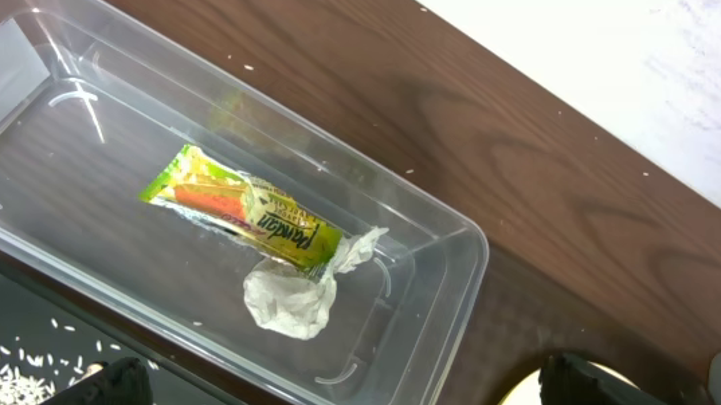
> By how much, and which way, is the white tissue off to the side of the gripper?
3.5 cm to the left.
> Checking alignment with the yellow-green snack wrapper: does the arm go left or right?
Left.
> Given the gripper's current pointing direction, how far ahead of the fingertips is the white tissue?
16.3 cm.
